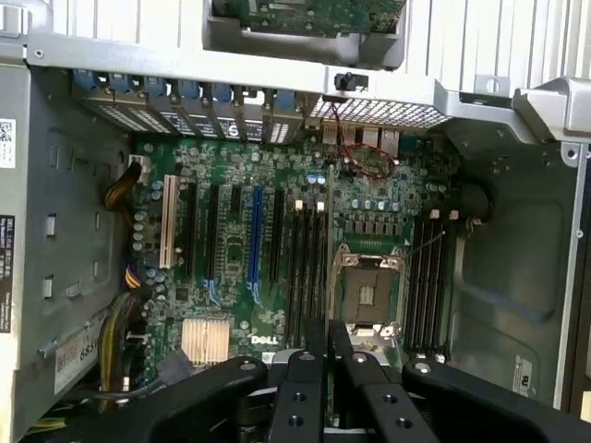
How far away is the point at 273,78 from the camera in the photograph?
0.659 feet

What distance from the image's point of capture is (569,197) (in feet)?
0.803

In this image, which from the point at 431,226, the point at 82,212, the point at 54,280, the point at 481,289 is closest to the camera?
the point at 54,280

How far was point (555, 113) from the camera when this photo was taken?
22.7 centimetres

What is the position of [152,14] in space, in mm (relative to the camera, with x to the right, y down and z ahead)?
(-139, -207, 352)

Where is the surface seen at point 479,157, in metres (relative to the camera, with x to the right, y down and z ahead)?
(0.174, -0.064, 0.339)

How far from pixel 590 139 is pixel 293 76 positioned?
0.197m

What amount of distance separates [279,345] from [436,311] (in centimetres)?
16.6

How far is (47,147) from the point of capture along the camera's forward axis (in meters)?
0.211

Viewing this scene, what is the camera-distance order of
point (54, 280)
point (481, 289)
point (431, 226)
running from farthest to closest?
1. point (431, 226)
2. point (481, 289)
3. point (54, 280)

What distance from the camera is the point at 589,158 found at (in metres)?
0.237

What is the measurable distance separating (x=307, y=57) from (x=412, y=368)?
344 mm

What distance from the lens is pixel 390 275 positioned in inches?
14.57

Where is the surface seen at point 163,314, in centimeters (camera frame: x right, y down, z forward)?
(-12.5, 8.5, 34.7)

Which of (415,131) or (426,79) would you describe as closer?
(426,79)

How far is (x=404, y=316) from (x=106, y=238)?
0.959ft

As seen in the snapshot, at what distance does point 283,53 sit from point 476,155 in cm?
21.4

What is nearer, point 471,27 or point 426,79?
point 426,79

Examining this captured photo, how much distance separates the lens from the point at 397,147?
0.363 m

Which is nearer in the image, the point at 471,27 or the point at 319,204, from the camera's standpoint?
the point at 319,204

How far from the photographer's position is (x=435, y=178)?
0.372 meters

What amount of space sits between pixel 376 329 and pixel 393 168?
0.163 m

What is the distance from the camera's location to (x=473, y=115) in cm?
23.2
